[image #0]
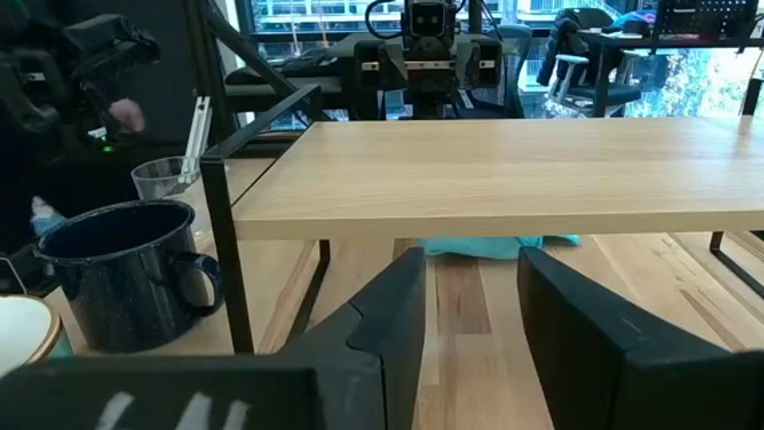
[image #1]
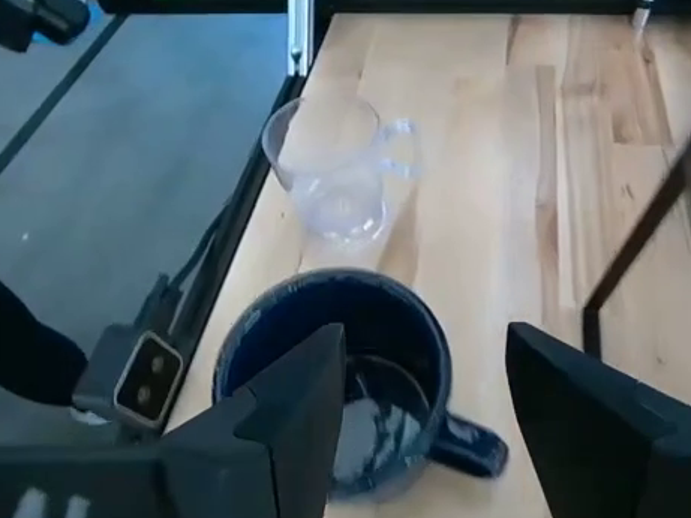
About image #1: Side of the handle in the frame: right.
